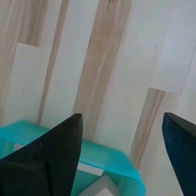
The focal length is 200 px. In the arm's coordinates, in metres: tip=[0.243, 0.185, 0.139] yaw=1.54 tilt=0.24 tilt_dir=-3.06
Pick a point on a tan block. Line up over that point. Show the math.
Tan block: pixel (97, 186)
Spot straight below the gripper: (114, 89)
Offset right in the image: about -0.023 m
Offset up in the image: about -0.129 m
Image right, in the arm's axes = (cos(yaw), sin(yaw)) = (cos(1.54), sin(1.54)) = (0.031, 1.000)
Image up, in the arm's axes = (-sin(yaw), cos(yaw)) = (-1.000, 0.031)
Move = offset right * image right + offset up * image up = -0.023 * (0.031, 1.000) + (-0.129) * (-1.000, 0.031) = (0.128, -0.027) m
Goal = tip + move = (0.243, 0.185) + (0.128, -0.027) = (0.371, 0.158) m
Length of the move = sqrt(0.128^2 + (-0.027)^2) = 0.131 m
Lined up before moving (within 0.02 m)? 0.131 >= 0.02, so no
